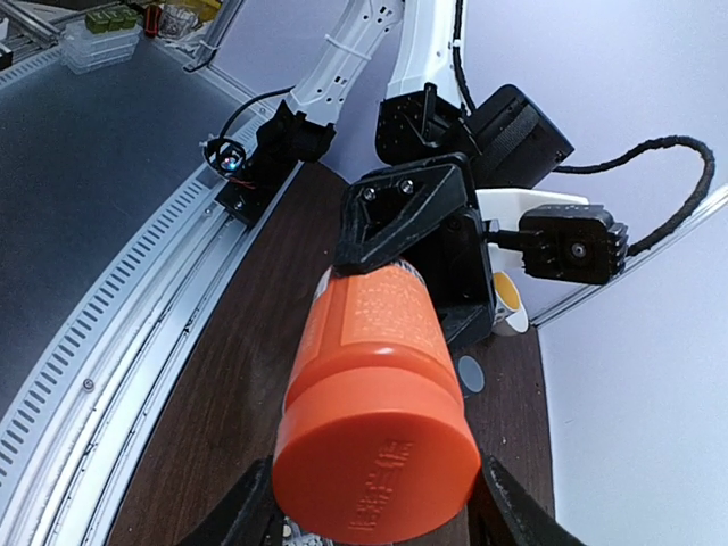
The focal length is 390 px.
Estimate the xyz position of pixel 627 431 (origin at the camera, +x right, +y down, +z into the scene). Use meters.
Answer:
(0.504, 0.316, 0.593)

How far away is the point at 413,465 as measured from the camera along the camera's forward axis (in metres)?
0.078

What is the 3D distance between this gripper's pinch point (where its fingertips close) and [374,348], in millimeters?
35

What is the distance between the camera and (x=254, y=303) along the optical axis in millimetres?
458

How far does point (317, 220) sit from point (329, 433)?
0.560m

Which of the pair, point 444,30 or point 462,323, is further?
point 444,30

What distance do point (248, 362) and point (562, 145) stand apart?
37.2 cm

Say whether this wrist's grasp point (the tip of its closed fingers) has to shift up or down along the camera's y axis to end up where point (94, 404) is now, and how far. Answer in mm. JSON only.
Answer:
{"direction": "down", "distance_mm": 69}

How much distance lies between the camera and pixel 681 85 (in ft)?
1.666

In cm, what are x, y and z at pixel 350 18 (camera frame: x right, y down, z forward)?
(-2.2, -29.8, 39.2)

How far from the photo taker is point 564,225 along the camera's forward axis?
165mm

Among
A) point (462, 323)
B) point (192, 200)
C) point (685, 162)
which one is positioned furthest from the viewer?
point (685, 162)

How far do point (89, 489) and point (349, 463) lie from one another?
31.9cm

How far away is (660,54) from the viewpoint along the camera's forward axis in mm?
485

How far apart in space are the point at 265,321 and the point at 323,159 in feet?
1.345

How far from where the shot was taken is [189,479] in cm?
29.9

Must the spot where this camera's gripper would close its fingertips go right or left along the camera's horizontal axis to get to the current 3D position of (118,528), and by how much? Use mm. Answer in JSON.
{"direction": "left", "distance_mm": 217}

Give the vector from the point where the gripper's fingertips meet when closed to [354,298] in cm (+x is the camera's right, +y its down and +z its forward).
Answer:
(-0.6, -4.5, 3.2)

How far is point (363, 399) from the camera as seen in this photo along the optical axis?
79 millimetres

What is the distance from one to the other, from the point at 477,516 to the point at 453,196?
0.444 ft

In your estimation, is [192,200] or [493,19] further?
[493,19]

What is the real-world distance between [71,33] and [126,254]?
39.9cm

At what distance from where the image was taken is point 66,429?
247mm

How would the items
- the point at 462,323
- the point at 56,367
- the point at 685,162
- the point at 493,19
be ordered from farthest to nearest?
the point at 685,162 → the point at 493,19 → the point at 56,367 → the point at 462,323

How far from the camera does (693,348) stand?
0.561 meters

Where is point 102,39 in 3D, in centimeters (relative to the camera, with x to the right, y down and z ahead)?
(-41.4, -35.8, 42.5)

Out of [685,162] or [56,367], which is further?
[685,162]
